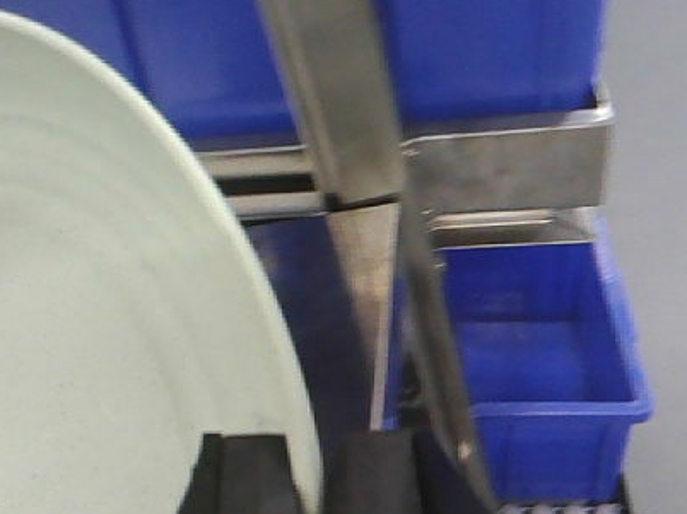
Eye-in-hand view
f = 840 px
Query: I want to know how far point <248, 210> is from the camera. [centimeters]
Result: 59.8 cm.
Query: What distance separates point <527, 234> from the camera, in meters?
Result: 0.666 m.
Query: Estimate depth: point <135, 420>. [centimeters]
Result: 15.9 cm.
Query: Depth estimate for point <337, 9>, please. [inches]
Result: 19.5 in.
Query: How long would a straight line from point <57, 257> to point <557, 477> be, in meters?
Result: 0.975 m.
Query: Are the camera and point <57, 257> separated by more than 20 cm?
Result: No.
